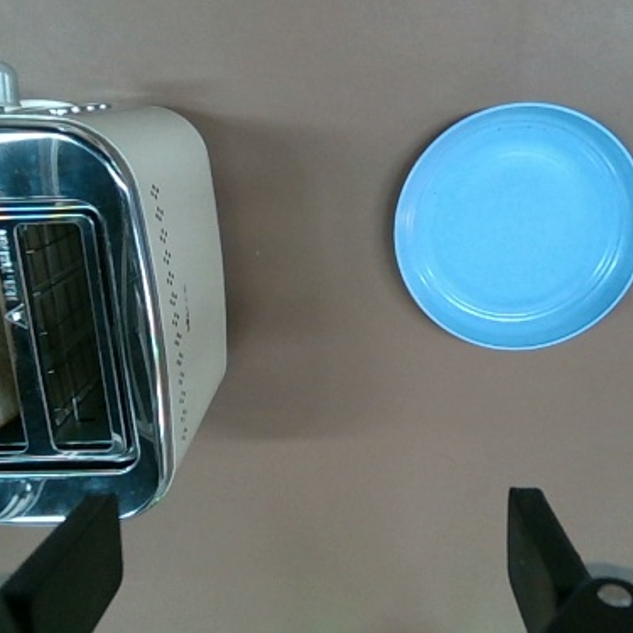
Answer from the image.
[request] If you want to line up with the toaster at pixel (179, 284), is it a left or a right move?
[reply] Left.
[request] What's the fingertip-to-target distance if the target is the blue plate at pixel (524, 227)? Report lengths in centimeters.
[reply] Close to 39.9cm.
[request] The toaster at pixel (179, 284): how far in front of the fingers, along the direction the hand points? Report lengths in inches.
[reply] It's 10.0in.
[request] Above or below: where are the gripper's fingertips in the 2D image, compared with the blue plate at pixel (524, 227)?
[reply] The gripper's fingertips appear below the blue plate at pixel (524, 227) in the 2D image.
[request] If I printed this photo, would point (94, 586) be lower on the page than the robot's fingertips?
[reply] Yes.
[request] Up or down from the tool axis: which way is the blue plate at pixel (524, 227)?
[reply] Move the gripper up.
